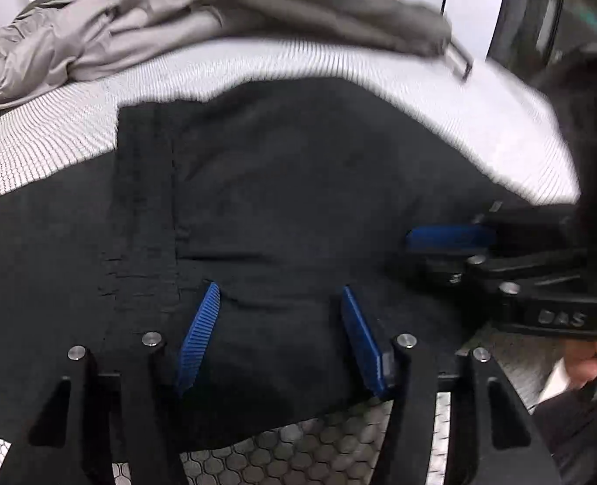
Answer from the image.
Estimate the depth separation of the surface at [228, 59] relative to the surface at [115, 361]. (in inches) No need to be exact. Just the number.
12

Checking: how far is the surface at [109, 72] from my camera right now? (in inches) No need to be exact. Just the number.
13

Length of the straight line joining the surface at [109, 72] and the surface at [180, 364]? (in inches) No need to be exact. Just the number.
22

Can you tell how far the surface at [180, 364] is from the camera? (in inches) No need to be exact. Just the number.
3

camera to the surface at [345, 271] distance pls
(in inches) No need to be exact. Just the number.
6

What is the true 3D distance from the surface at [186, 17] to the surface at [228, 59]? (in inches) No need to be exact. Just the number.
7

